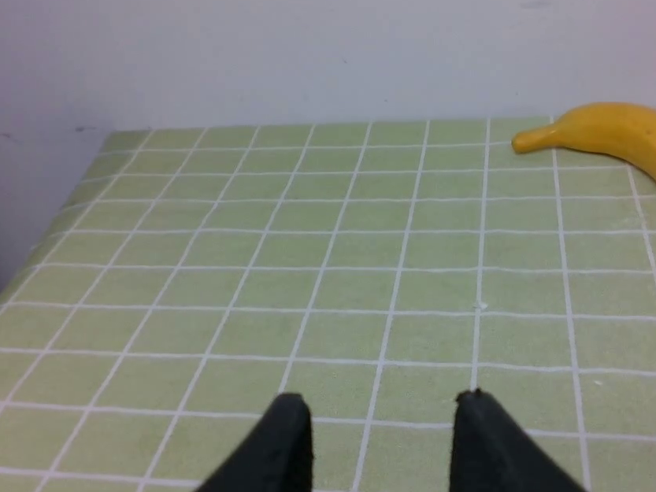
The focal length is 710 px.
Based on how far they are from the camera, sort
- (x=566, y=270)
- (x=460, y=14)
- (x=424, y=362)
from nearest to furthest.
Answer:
(x=424, y=362)
(x=566, y=270)
(x=460, y=14)

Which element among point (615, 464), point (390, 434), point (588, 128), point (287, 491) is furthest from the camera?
point (588, 128)

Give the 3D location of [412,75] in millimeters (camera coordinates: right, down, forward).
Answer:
(66, -134, 561)

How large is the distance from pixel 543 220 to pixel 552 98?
16.0 cm

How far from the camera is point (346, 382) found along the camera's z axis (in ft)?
1.120

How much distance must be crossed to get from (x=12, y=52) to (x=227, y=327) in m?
0.363

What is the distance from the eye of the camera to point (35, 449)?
0.333 m

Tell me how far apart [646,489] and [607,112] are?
11.11 inches

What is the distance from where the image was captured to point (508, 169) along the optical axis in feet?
1.613

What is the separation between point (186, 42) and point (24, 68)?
147 mm

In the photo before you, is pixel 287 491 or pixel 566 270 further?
pixel 566 270

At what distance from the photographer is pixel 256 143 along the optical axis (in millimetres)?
579

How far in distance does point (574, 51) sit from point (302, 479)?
500 mm

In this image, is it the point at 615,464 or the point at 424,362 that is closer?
the point at 615,464

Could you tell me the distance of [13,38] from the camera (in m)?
0.600

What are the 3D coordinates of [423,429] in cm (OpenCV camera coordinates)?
(4.2, 8.1, 31.0)

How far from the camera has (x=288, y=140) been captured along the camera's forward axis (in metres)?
0.577

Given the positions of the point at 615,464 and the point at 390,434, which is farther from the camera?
the point at 390,434

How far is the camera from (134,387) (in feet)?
1.177

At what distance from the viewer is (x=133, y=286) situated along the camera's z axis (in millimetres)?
434

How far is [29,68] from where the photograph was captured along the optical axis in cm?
61.5

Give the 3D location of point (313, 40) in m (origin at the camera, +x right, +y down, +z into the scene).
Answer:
(-0.011, -0.159, 0.558)

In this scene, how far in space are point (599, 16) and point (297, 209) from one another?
0.259 meters
